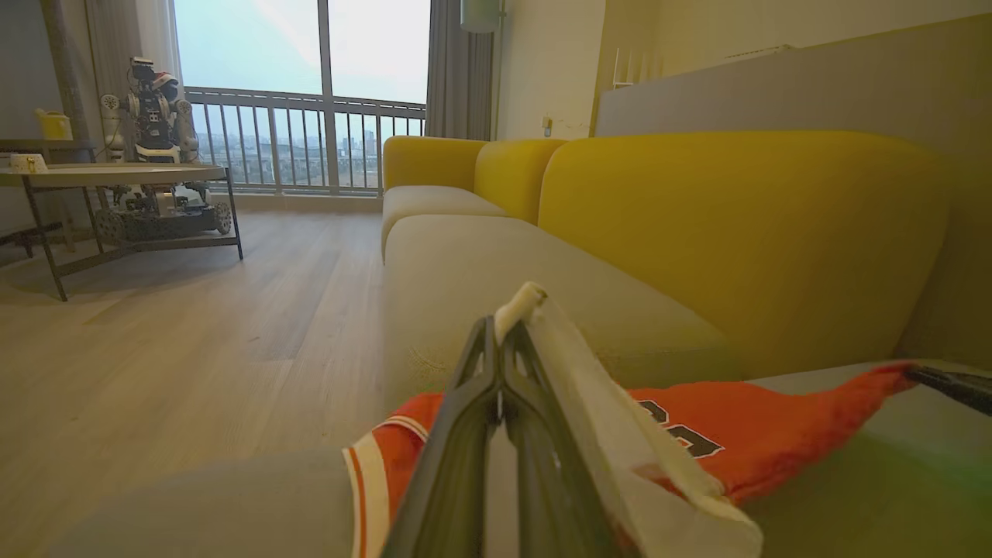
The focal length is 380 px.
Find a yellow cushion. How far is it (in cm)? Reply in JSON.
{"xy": [776, 225], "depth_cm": 59.4}
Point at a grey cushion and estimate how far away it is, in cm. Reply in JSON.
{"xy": [463, 260], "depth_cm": 84.5}
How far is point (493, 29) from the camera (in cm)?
273.9
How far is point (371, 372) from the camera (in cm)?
104.7
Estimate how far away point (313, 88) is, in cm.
317.4
